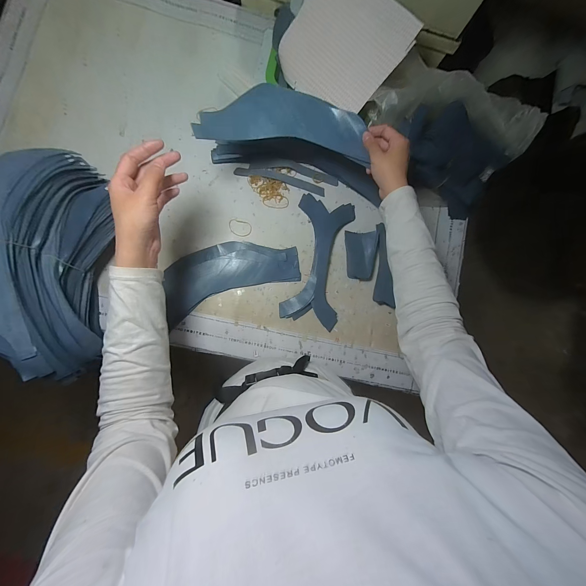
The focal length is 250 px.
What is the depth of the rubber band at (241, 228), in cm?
50.2
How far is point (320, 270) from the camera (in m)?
0.496
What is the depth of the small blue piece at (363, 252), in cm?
51.4
